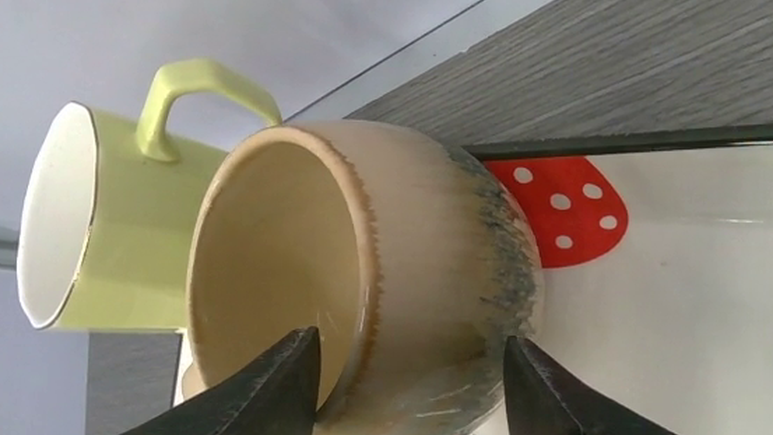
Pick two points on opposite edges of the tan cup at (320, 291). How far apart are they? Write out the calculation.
Physical span ≈ 10.8 cm
Opposite edges: (188, 291), (541, 291)
Apparent span = 541 - 188 = 353 px
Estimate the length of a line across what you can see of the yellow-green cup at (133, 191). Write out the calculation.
Physical span ≈ 10.2 cm
Opposite edges: (70, 329), (195, 59)
Apparent span = √((195 - 70)² + (329 - 59)²) = 298 px
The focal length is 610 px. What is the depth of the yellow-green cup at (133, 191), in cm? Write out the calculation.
Depth = focal length × physical span / apparent span = 610 × 10.2 / 298 = 20.9 cm
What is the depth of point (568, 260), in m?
0.20
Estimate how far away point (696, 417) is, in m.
0.17
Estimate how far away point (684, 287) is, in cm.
17.3
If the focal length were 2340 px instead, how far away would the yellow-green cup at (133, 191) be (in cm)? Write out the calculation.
Depth = focal length × physical span / apparent span = 2340 × 10.2 / 298 = 80.1 cm
